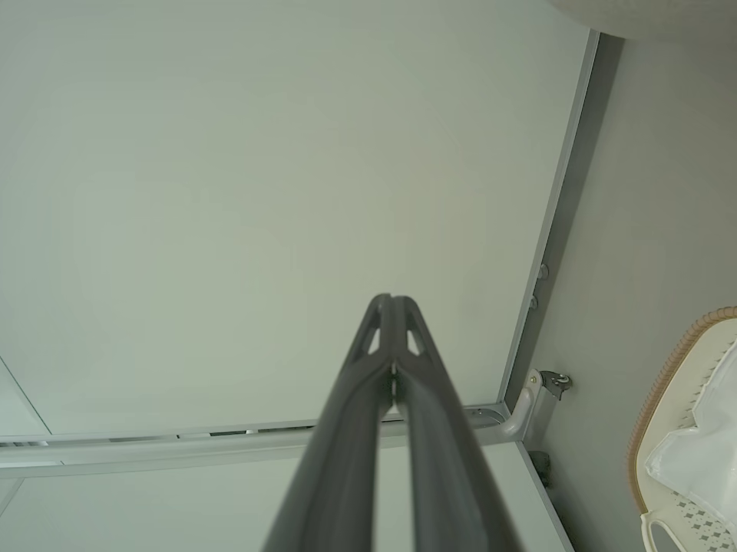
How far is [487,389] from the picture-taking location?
3.238 ft

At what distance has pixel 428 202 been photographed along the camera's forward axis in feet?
2.338

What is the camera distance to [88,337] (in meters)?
0.801

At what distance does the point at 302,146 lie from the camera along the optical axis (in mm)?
648

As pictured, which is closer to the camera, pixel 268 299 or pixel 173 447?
pixel 268 299

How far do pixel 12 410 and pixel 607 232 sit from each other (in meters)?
1.308

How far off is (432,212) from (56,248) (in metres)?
0.701

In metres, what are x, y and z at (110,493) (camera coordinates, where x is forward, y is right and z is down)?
(0.782, -0.537, 0.455)

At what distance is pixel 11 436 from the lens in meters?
0.877

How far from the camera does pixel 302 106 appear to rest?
617mm

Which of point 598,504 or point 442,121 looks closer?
point 442,121

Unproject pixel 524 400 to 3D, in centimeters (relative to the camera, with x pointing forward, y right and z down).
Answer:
(84.4, 35.7, 28.4)

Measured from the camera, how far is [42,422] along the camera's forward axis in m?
0.890

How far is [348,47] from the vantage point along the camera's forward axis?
0.578m

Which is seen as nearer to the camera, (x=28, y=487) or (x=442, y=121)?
(x=442, y=121)

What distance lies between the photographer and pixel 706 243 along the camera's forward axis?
47.9 cm

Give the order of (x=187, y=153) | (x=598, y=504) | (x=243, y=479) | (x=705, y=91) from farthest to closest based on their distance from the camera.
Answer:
(x=243, y=479) > (x=598, y=504) > (x=187, y=153) > (x=705, y=91)

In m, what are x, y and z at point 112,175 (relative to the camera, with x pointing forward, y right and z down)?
(0.637, -0.431, -0.169)

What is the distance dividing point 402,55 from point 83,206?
1.970 feet

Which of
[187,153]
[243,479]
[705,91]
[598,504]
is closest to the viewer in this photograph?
[705,91]

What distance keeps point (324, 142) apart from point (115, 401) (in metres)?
0.789

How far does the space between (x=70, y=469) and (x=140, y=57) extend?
33.76 inches

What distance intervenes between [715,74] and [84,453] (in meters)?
1.343
